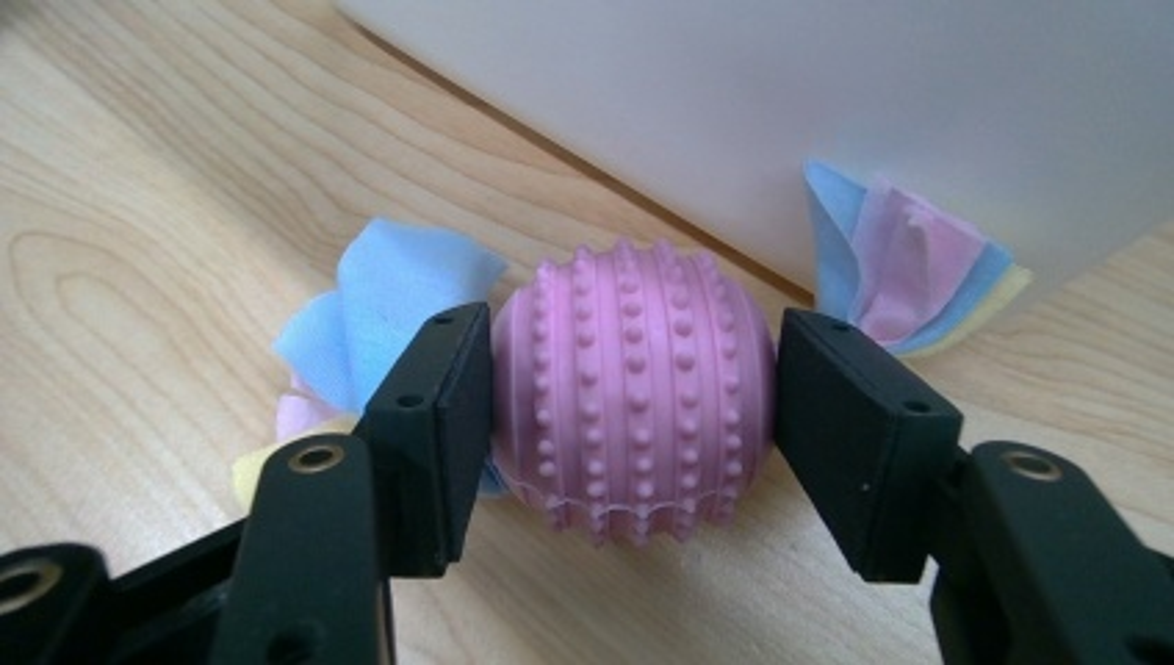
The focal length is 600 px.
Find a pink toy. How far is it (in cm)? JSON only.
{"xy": [632, 350], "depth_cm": 9.1}
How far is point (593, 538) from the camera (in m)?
0.098
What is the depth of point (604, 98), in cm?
14.6
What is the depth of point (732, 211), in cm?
14.9
